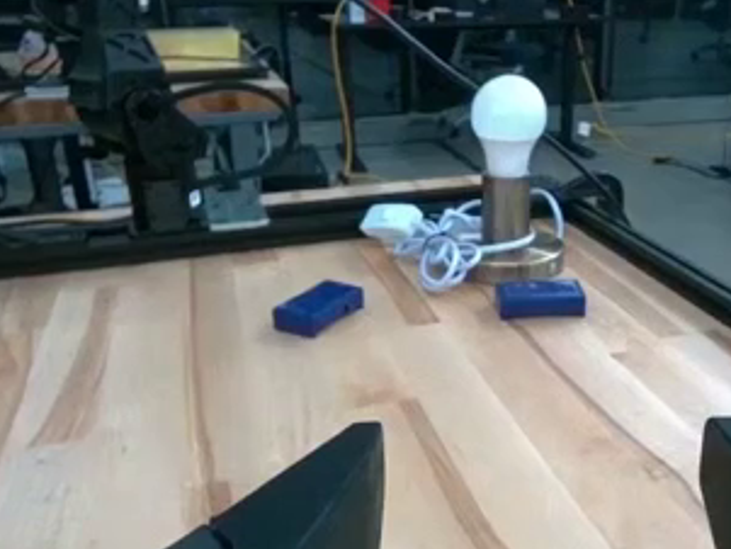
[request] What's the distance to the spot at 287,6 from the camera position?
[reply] 370 centimetres
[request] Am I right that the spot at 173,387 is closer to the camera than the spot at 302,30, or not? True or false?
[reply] true
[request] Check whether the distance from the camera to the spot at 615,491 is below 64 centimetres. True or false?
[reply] true
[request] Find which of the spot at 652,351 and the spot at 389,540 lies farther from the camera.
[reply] the spot at 652,351
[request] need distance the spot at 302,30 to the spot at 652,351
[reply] 369 centimetres
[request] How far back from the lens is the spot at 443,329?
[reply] 55 centimetres
